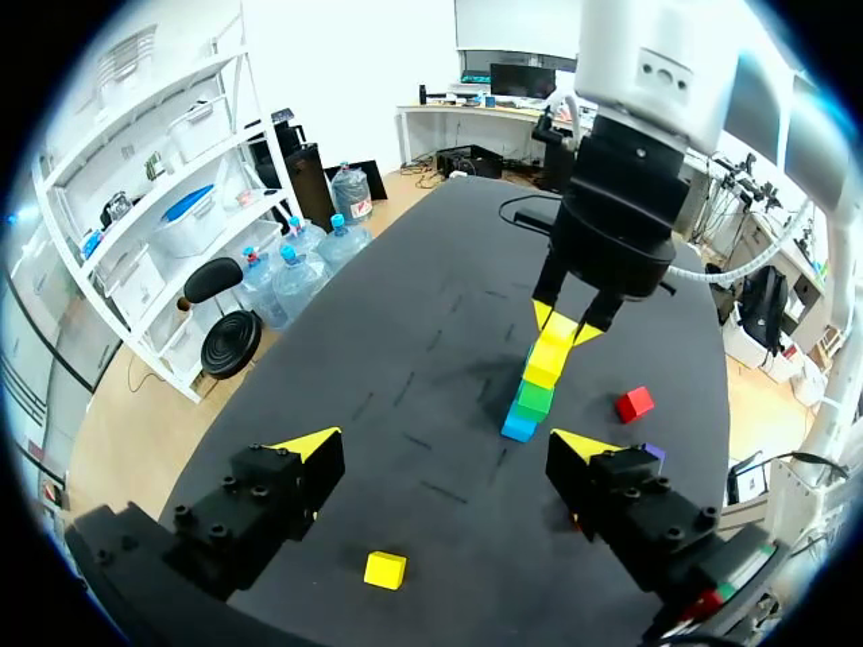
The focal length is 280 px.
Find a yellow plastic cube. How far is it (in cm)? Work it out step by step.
Location: (546, 360)
Endpoints: (538, 386), (552, 342)
Apparent span = √((552 - 538)² + (386 - 342)²) = 46 px
True span ≈ 4.1 cm
Distance from the camera = focal length × true span / apparent span = 280 × 4.1 / 46 = 25.0 cm
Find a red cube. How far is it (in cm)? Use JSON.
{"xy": [637, 403], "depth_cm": 25.6}
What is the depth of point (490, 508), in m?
0.234
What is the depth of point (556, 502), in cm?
23.0
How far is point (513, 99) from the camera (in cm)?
185.2
